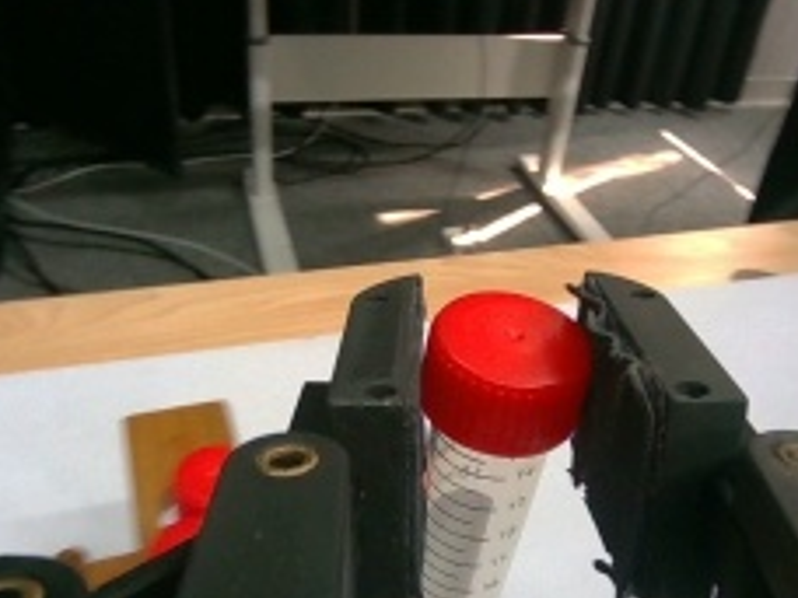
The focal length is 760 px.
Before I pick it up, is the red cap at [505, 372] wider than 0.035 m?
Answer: no
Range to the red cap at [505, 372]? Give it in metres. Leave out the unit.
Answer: 0.086
